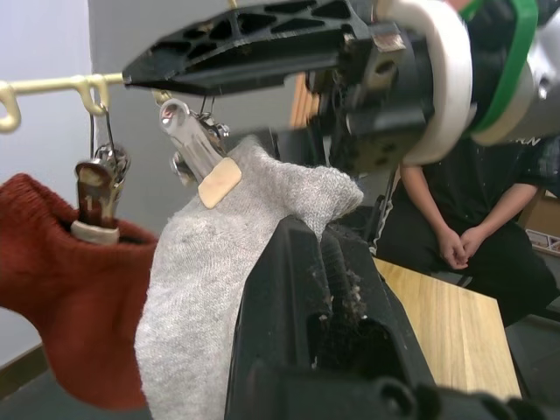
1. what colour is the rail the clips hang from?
the rail is a pale yellow or cream colour.
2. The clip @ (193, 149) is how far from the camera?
14.6 centimeters
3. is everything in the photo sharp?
no, parts of the gripper close to the camera look blurry.
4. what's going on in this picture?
a black robot gripper is reaching around a grey sock hanging from a clip, with a red sock hanging beside it and a person sitting in the background.
